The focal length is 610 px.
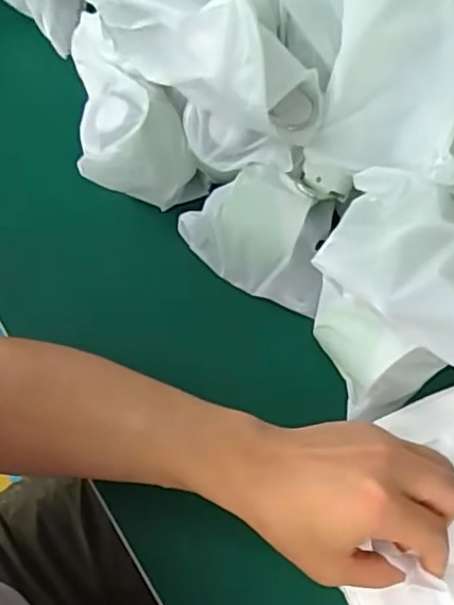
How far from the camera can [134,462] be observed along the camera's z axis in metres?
0.368

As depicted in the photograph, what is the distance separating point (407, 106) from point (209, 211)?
0.151 m

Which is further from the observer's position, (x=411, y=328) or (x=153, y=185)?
(x=153, y=185)

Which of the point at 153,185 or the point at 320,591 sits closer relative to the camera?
the point at 320,591

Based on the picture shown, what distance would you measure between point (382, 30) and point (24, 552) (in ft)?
1.633

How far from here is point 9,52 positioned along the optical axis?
2.101 feet

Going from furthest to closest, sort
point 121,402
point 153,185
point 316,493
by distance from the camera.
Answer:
point 153,185
point 121,402
point 316,493

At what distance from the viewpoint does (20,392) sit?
1.267 ft

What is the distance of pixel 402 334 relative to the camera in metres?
0.402

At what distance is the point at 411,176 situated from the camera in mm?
408

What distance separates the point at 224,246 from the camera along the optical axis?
487 millimetres

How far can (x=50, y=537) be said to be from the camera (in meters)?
0.533

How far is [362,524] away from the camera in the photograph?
0.314m

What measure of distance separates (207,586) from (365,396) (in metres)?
0.177

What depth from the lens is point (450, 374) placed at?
0.454m

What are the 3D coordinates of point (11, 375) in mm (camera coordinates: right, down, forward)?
(-143, 51, 395)

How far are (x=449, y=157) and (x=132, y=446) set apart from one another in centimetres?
26.3

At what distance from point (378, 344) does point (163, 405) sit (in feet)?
0.488

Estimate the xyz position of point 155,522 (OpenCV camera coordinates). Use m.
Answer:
(-0.053, 0.165, 0.428)

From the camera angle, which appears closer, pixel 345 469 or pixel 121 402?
pixel 345 469

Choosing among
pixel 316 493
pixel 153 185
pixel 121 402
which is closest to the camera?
pixel 316 493

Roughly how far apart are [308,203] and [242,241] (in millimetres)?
55

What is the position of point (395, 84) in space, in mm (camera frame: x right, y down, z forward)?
(107, -135, 432)
